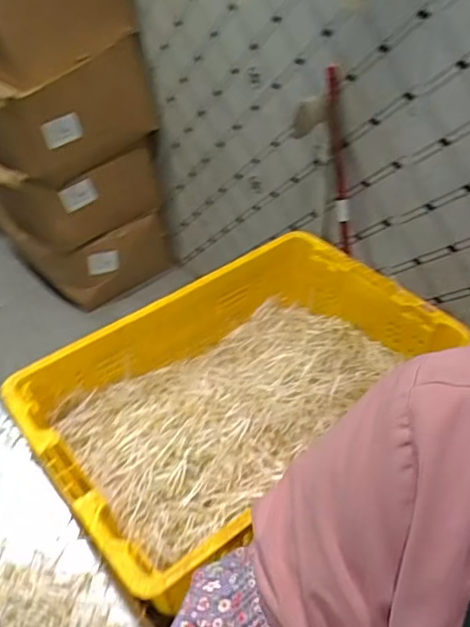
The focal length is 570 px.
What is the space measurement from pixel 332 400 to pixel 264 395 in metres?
0.102

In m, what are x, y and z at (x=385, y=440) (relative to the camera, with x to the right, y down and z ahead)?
(0.063, 0.053, 0.239)

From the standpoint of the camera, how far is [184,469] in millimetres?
803

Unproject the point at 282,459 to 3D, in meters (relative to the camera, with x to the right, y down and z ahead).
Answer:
(0.067, 0.204, 0.794)

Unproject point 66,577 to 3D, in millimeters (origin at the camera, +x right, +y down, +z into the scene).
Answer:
(-201, 316, 677)

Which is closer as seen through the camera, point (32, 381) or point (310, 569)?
point (310, 569)

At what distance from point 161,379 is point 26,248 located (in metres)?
1.442

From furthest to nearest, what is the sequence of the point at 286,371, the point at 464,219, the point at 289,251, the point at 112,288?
the point at 112,288 > the point at 464,219 > the point at 289,251 > the point at 286,371

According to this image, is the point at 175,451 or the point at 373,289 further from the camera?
the point at 373,289

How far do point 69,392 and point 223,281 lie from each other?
32.3cm

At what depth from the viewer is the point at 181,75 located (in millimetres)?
1782

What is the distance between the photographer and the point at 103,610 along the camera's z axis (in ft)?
2.139

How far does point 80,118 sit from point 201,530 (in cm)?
143.8

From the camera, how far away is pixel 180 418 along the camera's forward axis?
87.1 centimetres

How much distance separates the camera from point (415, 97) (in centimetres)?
129.1

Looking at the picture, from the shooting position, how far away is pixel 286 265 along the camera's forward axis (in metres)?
1.061

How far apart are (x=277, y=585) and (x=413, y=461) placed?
0.134 m

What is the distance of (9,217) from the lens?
7.158 feet

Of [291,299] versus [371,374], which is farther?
[291,299]

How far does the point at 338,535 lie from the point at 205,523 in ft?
1.642

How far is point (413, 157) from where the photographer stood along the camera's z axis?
1.372 m

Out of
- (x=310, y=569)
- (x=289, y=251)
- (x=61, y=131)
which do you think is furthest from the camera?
(x=61, y=131)

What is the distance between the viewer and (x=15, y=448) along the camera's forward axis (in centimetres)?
82.9
